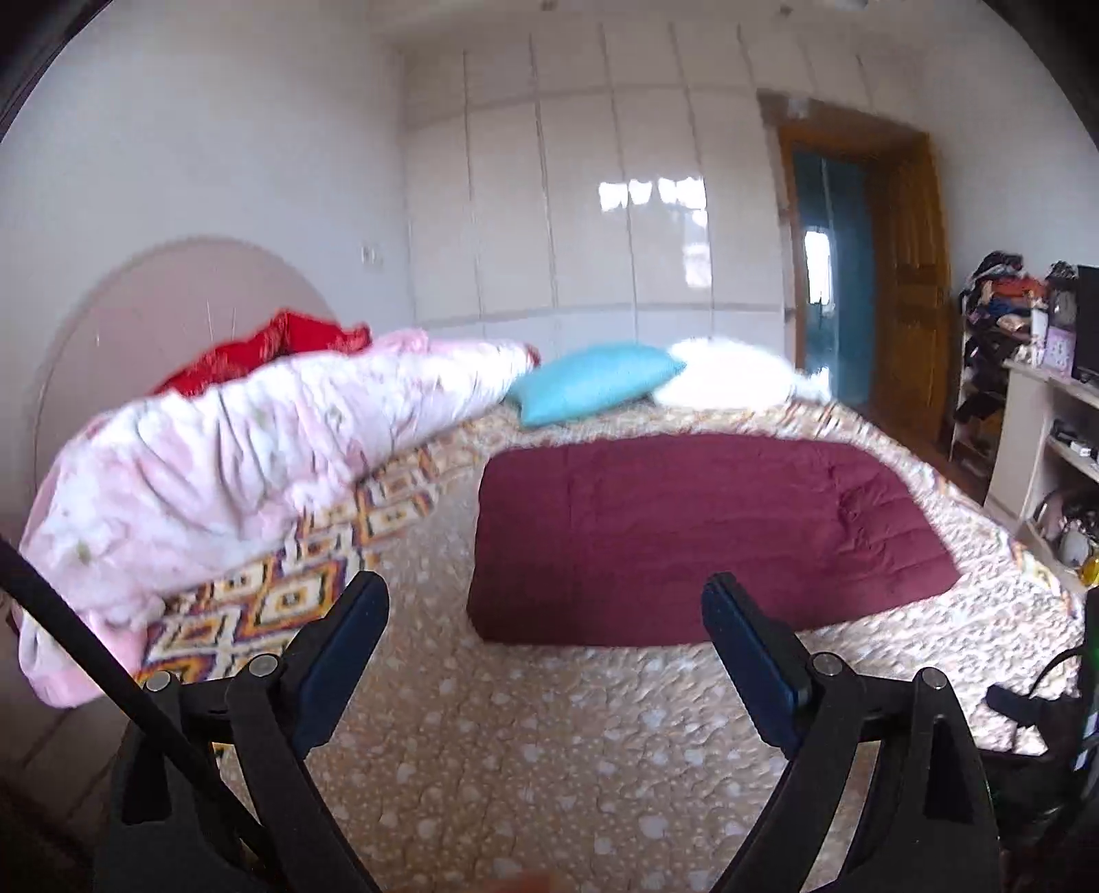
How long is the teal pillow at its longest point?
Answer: About 39.5 centimeters
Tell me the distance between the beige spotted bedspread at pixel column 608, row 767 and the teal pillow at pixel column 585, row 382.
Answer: About 86.2 centimeters
